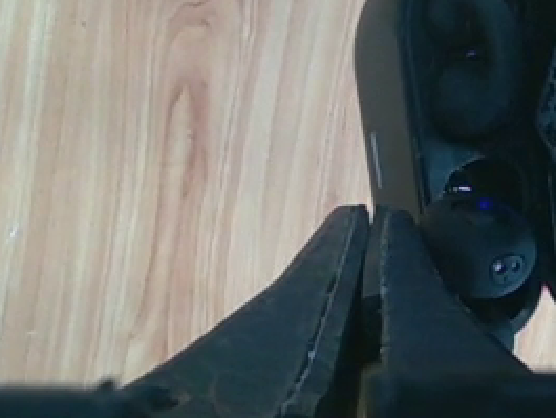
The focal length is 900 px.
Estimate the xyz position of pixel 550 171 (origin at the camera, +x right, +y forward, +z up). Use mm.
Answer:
(46, 147, 6)

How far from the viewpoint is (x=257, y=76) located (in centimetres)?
40.0

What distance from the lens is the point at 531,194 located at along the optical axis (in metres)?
0.148

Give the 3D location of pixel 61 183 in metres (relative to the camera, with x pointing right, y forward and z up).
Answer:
(-0.083, 0.370, 0.011)

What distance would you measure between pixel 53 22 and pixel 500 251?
0.833 ft

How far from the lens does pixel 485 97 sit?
0.144 meters

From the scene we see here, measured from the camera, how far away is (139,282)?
39.5 cm

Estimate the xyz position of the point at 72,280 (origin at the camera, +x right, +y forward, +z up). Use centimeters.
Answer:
(-8.1, 38.0, -2.8)

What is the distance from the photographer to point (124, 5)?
0.365m

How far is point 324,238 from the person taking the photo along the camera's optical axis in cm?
12.8

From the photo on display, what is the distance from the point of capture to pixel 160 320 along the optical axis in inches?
15.86

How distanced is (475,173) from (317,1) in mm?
275

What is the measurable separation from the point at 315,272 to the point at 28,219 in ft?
0.895

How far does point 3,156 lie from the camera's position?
35.6cm

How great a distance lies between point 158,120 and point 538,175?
0.255 metres

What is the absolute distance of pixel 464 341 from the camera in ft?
0.291
